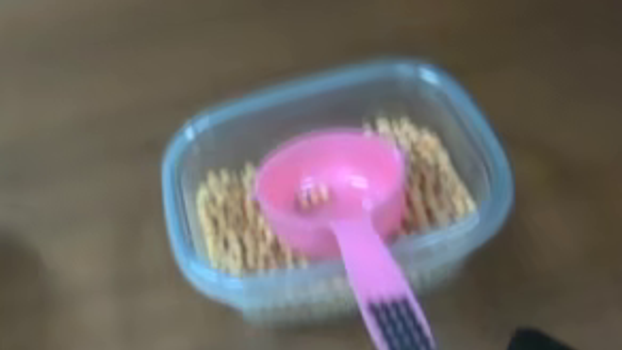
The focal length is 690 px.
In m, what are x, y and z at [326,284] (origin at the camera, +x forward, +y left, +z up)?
(0.311, -0.005, -0.047)

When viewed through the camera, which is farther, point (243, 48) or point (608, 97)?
point (243, 48)

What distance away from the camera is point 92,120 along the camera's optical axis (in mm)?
487

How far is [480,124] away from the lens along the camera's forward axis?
0.35 metres

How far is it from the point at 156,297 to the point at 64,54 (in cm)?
25.0

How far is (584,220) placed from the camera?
402 mm

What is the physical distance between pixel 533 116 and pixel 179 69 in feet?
0.79

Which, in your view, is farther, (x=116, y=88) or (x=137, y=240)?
(x=116, y=88)

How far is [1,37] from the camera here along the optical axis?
566mm

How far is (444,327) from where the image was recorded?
0.37 meters

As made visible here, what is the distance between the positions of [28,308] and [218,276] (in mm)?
153

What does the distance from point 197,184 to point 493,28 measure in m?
0.25

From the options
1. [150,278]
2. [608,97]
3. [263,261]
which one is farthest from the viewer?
[608,97]

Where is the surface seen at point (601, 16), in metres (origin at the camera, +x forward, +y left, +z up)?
(0.496, -0.188, 0.107)

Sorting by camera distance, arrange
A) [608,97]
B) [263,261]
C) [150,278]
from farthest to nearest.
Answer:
[608,97] → [150,278] → [263,261]

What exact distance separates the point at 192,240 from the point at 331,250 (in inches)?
2.57

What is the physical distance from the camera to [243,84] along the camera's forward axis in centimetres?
49.4

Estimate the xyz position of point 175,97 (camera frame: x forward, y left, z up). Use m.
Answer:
(0.493, 0.099, 0.056)

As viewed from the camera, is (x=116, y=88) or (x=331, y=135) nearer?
(x=331, y=135)

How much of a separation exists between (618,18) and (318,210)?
10.22 inches

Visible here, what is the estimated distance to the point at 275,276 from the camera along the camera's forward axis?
311 millimetres

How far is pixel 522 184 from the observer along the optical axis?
0.42 meters

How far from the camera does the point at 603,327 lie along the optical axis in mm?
365
